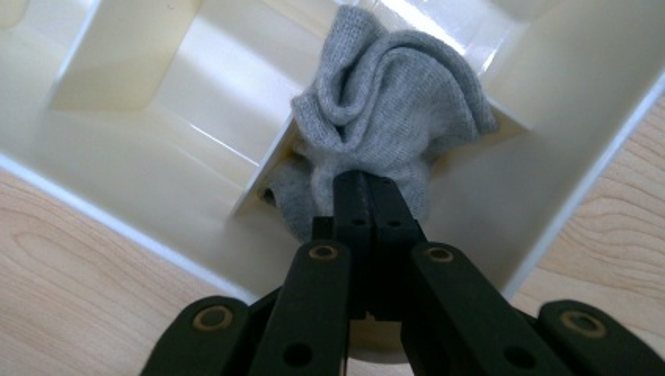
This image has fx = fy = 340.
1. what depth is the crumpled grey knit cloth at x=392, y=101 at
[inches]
About 3.4 in
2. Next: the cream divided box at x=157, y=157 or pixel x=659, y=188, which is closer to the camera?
The cream divided box at x=157, y=157
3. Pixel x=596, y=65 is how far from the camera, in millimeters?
About 81 mm
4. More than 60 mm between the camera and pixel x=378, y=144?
Yes
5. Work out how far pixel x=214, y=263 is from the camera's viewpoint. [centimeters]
About 7.4 cm
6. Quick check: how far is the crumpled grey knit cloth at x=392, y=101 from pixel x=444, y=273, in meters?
About 0.046 m
